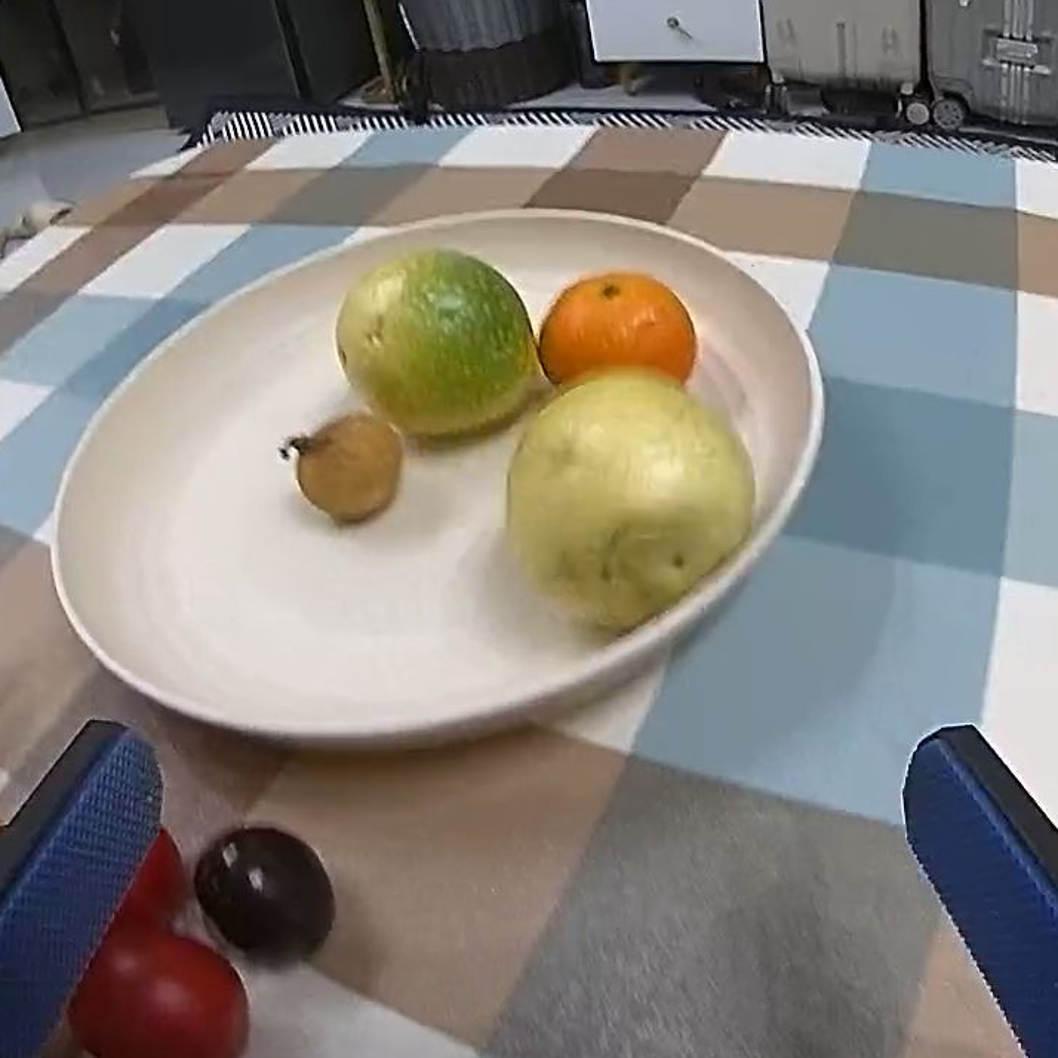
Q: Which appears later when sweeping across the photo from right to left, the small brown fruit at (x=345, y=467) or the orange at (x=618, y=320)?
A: The small brown fruit.
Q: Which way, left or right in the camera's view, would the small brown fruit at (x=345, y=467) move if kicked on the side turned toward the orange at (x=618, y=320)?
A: Left.
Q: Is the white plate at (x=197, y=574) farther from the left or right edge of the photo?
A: Right.
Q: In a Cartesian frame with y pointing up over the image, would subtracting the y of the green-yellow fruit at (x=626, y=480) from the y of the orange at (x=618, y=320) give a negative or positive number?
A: Positive.
